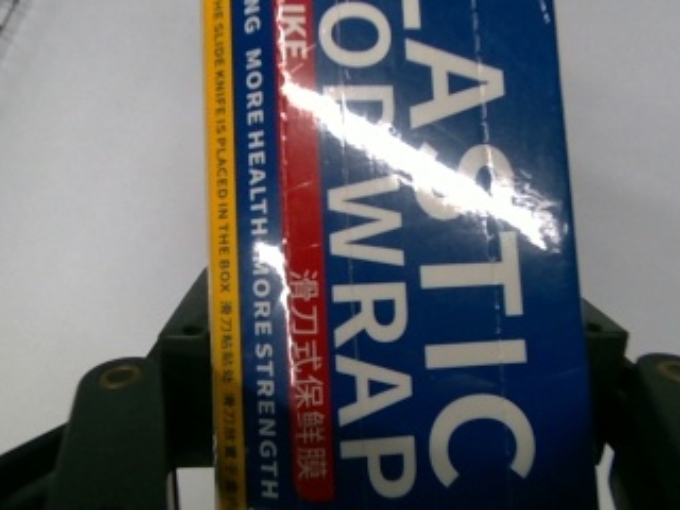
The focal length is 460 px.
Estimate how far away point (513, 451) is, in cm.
6.3
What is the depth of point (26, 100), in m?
0.205
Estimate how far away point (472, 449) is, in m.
0.063
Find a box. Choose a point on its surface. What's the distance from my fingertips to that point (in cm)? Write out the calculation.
Where the fingertips would meet: at (365, 281), depth ≈ 11.2 cm
Box: at (402, 377), depth ≈ 6.3 cm
Forward = object depth − fingertip depth = 6.3 − 11.2 = -4.9 cm
Right of the fingertips ≈ 0.1 cm
Down from the fingertips ≈ 1.0 cm
Total distance = √(forward² + right² + down²) = √((-4.9)² + 0.1² + 1.0²) = 5.0 cm
